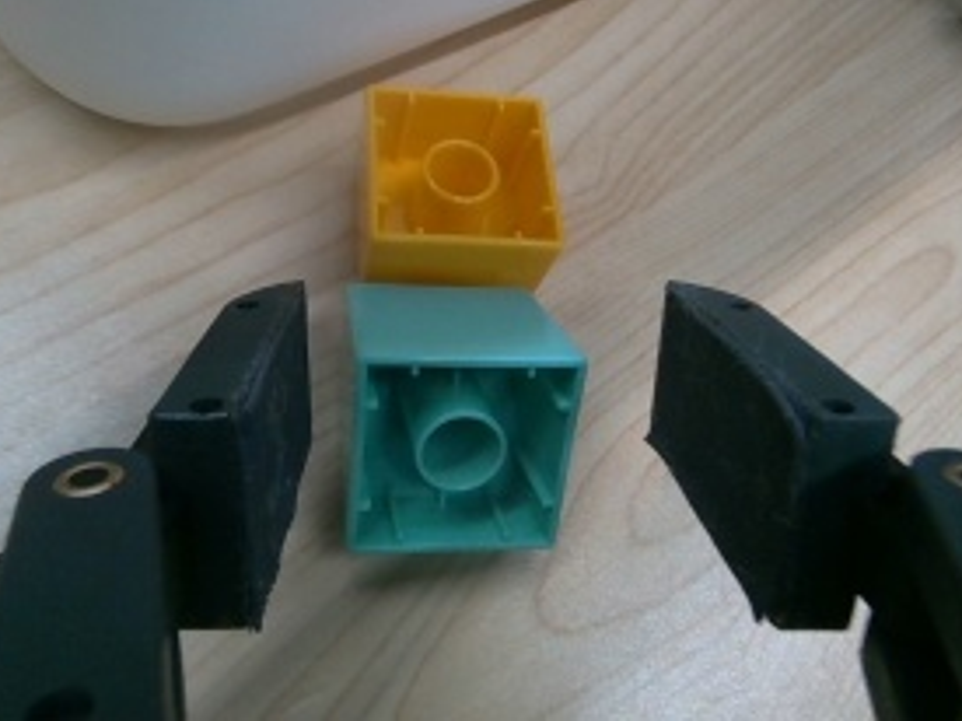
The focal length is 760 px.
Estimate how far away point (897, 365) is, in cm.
15.1
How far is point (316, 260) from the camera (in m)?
0.140
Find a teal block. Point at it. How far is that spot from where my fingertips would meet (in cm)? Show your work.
Where the fingertips would meet: at (474, 352), depth ≈ 11.4 cm
Teal block: at (467, 365), depth ≈ 10.2 cm
Ahead = object depth − fingertip depth = 10.2 − 11.4 = -1.2 cm
Right of the fingertips ≈ -0.2 cm
Down from the fingertips ≈ 0.1 cm
Total distance = √(ahead² + right² + down²) = √((-1.2)² + (-0.2)² + 0.1²) = 1.2 cm
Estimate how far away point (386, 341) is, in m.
0.102
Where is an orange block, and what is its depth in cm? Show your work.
Location: (463, 222)
Edges: (460, 285), (468, 96)
Size in pixels = √((468 − 460)² + (285 − 96)²) = 189 px
Physical size ≈ 3.4 cm
Distance = focal length × physical size ÷ size in pixels = 760 × 3.4 ÷ 189 = 13.7 cm
